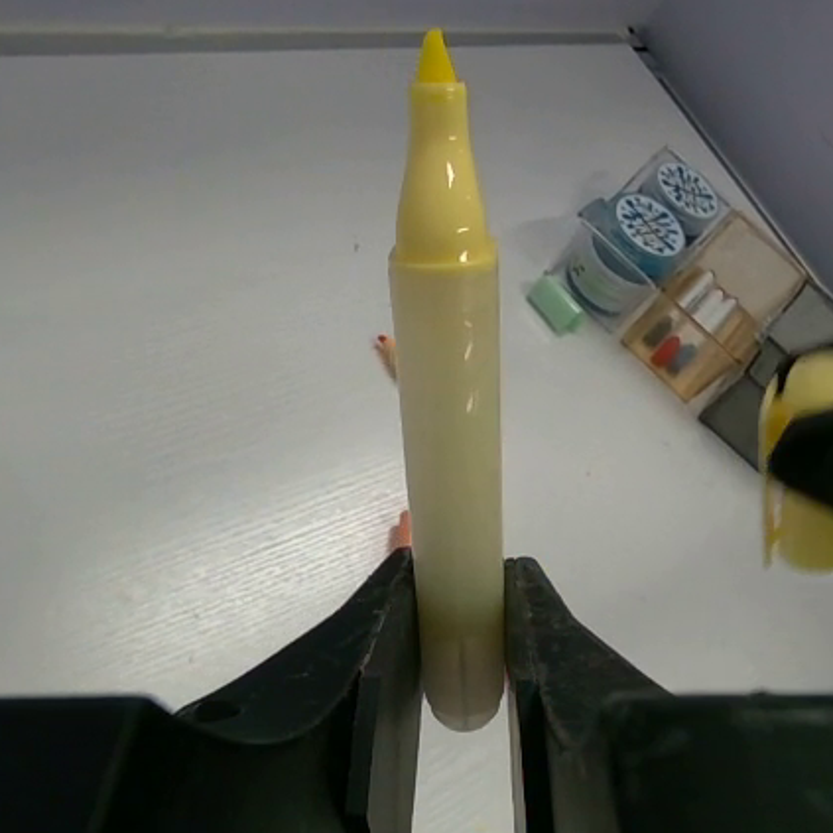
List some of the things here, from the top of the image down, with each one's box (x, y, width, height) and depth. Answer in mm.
1. clear plastic organizer: [530, 148, 279, 256], 562 mm
2. round container: [642, 161, 79, 79], 606 mm
3. round container: [609, 193, 78, 89], 563 mm
4. round container: [565, 232, 83, 85], 584 mm
5. green eraser: [528, 274, 55, 61], 576 mm
6. orange marker: [376, 335, 20, 45], 503 mm

